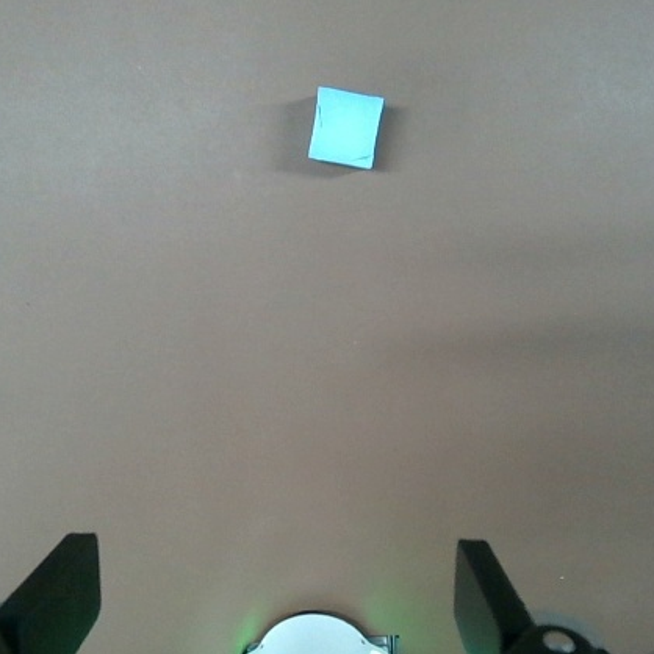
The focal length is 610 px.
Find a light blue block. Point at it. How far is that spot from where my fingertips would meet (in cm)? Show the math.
Where the fingertips would meet: at (278, 573), depth ≈ 16.4 cm
Light blue block: at (348, 118), depth ≈ 54.0 cm
Forward = object depth − fingertip depth = 54.0 − 16.4 = 37.6 cm
Right of the fingertips ≈ 3.9 cm
Down from the fingertips ≈ -26.4 cm
Straight-line distance = √(forward² + right² + down²) = √(37.6² + 3.9² + (-26.4)²) = 46.1 cm
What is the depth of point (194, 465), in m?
0.694
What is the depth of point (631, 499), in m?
0.693
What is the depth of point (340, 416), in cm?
67.4
